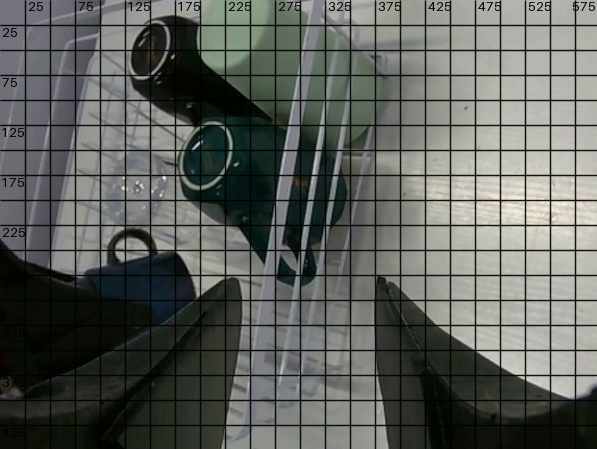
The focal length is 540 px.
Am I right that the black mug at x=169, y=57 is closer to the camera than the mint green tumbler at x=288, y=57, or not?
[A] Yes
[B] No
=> B
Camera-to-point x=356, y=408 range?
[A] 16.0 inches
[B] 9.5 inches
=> A
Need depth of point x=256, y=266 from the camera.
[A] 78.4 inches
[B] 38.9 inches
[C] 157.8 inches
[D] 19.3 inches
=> D
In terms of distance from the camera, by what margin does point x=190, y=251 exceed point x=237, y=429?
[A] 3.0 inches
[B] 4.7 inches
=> A
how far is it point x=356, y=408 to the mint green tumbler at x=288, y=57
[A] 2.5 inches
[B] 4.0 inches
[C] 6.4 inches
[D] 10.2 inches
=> D
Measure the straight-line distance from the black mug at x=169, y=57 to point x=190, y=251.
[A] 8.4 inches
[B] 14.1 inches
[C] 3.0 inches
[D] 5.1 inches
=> A
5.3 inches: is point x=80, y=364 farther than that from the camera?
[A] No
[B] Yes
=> B
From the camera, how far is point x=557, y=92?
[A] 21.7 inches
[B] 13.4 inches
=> B
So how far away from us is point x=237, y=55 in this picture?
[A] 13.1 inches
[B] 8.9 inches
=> A
